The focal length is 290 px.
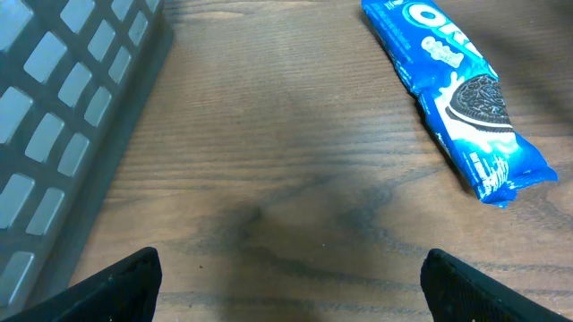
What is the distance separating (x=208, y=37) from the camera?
0.278 meters

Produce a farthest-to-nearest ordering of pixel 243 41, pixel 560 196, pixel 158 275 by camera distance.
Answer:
1. pixel 243 41
2. pixel 560 196
3. pixel 158 275

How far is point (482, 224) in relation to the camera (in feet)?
0.595

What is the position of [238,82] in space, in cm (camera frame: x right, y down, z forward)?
(-4.3, -6.8, 25.0)

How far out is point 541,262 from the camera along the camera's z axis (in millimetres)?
169

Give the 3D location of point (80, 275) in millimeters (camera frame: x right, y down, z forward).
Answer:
(-143, 79, 198)

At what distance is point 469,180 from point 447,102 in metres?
0.053

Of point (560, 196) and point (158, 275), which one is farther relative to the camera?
point (560, 196)

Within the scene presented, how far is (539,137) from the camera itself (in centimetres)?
19.9

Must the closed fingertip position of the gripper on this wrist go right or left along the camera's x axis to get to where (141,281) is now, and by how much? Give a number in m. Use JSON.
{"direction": "left", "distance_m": 0.043}

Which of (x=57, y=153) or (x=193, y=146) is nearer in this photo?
(x=57, y=153)

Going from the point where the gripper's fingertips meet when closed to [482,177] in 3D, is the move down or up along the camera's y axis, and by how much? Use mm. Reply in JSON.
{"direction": "up", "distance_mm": 24}

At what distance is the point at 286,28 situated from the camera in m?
0.270

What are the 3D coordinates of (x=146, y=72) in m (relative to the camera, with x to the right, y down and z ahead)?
(-0.126, -0.078, 0.255)

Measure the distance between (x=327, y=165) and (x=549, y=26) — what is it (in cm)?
21.9

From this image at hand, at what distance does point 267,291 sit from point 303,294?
0.075 ft

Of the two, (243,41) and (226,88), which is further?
(243,41)

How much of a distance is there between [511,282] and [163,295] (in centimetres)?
21.2

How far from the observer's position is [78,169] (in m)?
0.178

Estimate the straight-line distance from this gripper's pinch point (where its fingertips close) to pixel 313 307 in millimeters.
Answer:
97

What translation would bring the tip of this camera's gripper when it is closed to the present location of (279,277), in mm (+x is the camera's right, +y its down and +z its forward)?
(-5, 40, 88)

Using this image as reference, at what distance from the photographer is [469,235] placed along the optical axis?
0.180 metres

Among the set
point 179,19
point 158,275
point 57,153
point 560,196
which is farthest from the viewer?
point 179,19

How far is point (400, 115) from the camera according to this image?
219 millimetres

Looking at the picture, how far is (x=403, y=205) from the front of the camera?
19.2 centimetres

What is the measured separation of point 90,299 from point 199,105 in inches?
7.82

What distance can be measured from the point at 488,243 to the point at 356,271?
0.082 m
